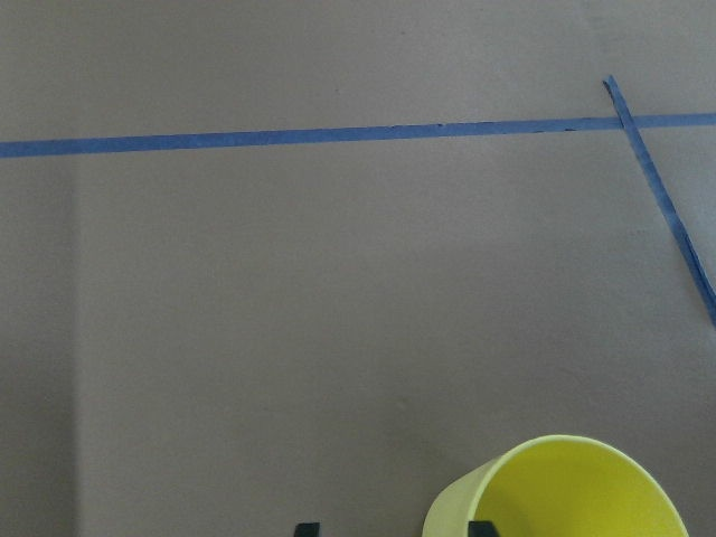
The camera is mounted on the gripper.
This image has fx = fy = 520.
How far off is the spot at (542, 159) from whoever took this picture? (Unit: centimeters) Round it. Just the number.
32
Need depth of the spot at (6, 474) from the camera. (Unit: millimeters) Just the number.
210
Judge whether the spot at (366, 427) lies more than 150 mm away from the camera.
Yes.
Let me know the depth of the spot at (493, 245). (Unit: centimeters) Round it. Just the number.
29
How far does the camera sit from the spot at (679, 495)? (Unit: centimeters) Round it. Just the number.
25
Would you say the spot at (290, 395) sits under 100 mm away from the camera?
No.
